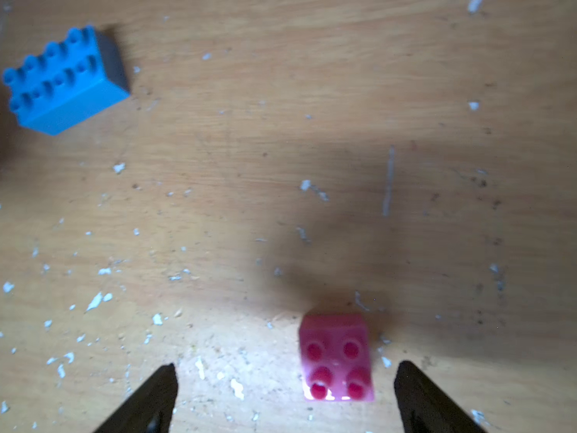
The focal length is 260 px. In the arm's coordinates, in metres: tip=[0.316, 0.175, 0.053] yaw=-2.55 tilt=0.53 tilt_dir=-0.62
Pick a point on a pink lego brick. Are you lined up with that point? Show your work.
Pink lego brick: at (335, 350)
Going straight down, the gripper lands at: (296, 333)
Gap right in the image ≈ 0.021 m
Gap up in the image ≈ 0.002 m
Image right, in the arm's axes = (cos(yaw), sin(yaw)) = (cos(-2.55), sin(-2.55)) = (-0.830, -0.558)
Image up, in the arm's axes = (-sin(yaw), cos(yaw)) = (0.558, -0.830)
Move = gap right · image right + gap up · image up = 0.021 · (-0.830, -0.558) + 0.002 · (0.558, -0.830) = (-0.016, -0.013) m
New position = tip + move = (0.316, 0.175) + (-0.016, -0.013) = (0.300, 0.162) m
Distance to move = √((-0.016)² + (-0.013)²) = 0.021 m
Lined up (within 0.02 m)? 0.021 ≥ 0.02, so no
